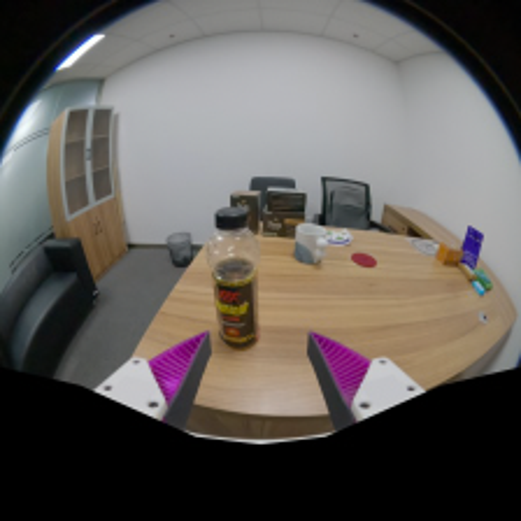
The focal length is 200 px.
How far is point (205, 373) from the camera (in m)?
0.276
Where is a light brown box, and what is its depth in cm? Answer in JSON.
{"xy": [247, 198], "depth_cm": 68.3}
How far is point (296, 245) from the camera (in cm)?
58.3
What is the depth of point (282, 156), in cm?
167.7
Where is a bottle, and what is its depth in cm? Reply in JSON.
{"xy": [231, 250], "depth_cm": 23.6}
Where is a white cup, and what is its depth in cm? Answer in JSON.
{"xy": [310, 240], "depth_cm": 54.3}
